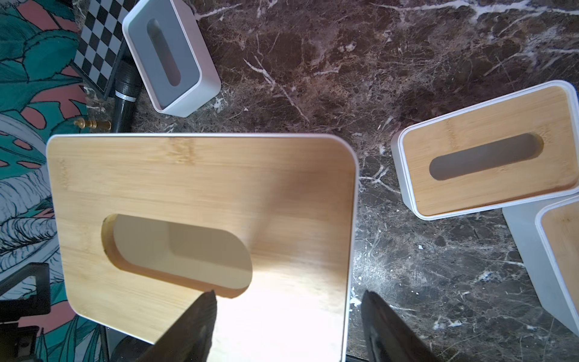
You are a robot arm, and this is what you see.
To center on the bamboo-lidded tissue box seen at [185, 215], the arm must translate left.
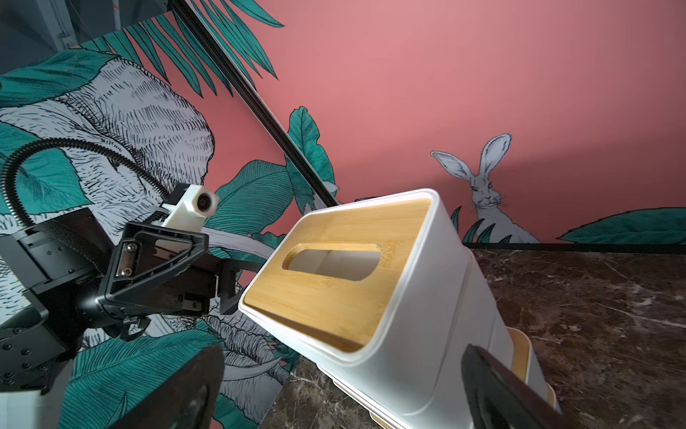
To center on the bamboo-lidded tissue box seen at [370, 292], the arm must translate right.
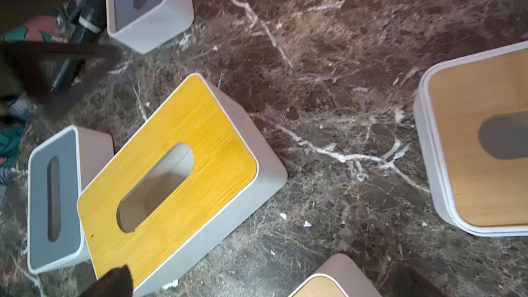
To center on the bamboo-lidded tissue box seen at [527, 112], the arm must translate right.
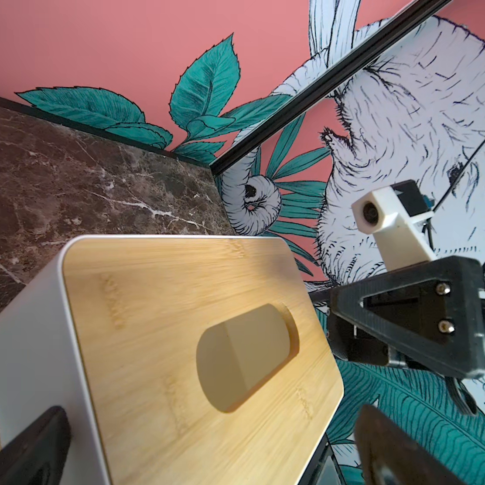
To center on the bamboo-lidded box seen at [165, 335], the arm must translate left.
